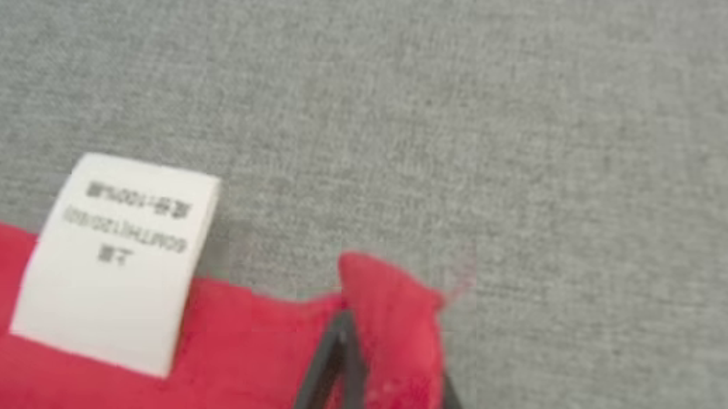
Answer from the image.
Q1. How much jaw opening does the white care label require in centimetres? Leave out the unit.
A1. 2.4

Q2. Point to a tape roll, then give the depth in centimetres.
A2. Not in frame.

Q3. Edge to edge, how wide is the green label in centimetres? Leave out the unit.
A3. No green label in view.

